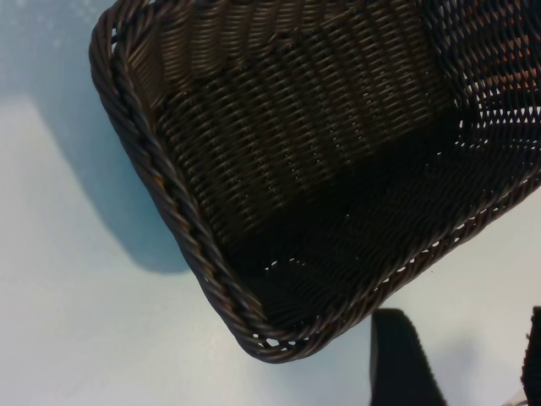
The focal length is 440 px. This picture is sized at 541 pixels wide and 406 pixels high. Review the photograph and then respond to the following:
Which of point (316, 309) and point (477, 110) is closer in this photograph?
point (316, 309)

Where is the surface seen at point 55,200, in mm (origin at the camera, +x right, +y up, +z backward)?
(-128, -5, -256)

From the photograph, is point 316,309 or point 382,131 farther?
point 382,131

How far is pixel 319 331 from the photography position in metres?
0.227

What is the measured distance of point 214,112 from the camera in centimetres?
27.1

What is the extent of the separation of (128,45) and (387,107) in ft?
0.655

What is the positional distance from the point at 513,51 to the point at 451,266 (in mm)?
172

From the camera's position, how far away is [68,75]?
0.836 ft

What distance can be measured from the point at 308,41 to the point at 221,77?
6.6 centimetres

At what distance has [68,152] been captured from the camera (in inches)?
10.15

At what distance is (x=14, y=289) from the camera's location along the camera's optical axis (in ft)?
0.825

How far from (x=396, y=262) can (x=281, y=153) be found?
10.3 cm

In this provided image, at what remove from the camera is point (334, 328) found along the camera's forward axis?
23.0 cm

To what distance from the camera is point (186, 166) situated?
0.876 ft

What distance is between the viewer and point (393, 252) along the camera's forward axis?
0.831 feet

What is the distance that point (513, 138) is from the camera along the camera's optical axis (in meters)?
0.306

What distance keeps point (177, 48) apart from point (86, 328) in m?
0.175

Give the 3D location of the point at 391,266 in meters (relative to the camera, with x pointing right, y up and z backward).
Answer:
(0.064, -0.042, -0.244)

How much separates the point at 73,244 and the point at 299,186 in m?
0.146

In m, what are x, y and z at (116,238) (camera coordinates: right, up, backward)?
(-0.099, -0.029, -0.272)
